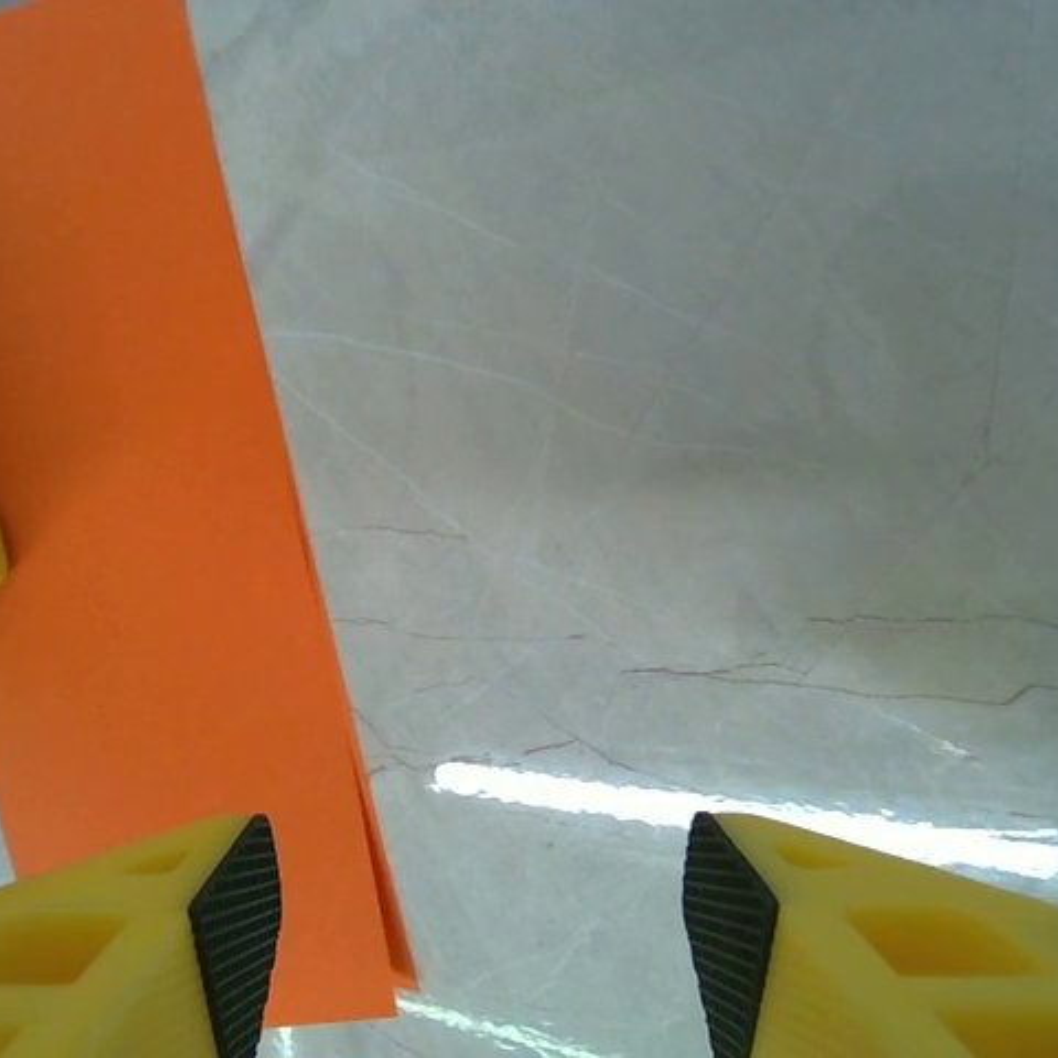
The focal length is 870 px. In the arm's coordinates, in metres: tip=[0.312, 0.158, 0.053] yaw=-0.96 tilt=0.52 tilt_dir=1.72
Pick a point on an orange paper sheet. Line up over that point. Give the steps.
Orange paper sheet: at (23, 188)
Spot straight below the gripper: (613, 701)
Error right in the picture ≈ -0.113 m
Error up in the picture ≈ 0.081 m
Picture right, in the arm's axes = (cos(yaw), sin(yaw)) = (cos(-0.96), sin(-0.96)) = (0.574, -0.819)
Picture up, in the arm's axes = (-sin(yaw), cos(yaw)) = (0.819, 0.574)
Move = error right · picture right + error up · picture up = -0.113 · (0.574, -0.819) + 0.081 · (0.819, 0.574) = (0.001, 0.139) m
Target = tip + move = (0.312, 0.158) + (0.001, 0.139) = (0.313, 0.297) m
Length of the move = √(0.001² + 0.139²) = 0.139 m
Lined up already (within 0.02 m)? 0.139 ≥ 0.02, so no
